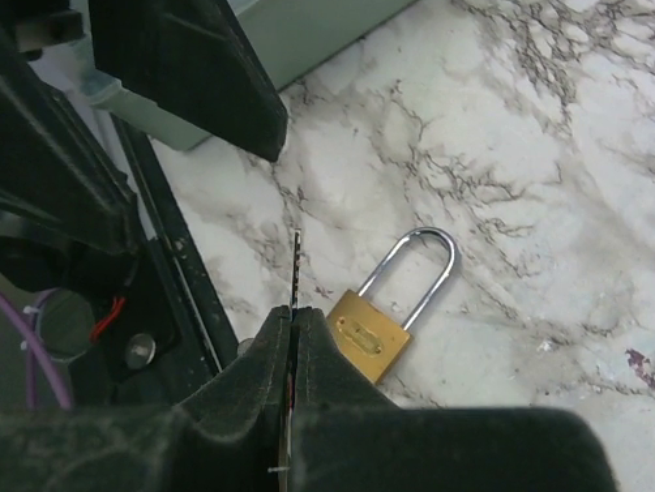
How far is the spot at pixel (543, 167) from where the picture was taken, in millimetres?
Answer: 345 mm
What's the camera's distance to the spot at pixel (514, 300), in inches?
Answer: 12.6 in
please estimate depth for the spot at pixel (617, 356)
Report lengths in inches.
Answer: 11.2 in
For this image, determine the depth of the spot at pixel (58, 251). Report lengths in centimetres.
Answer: 35.5 cm
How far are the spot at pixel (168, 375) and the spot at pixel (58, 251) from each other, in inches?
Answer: 5.0 in
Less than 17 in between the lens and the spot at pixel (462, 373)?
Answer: yes
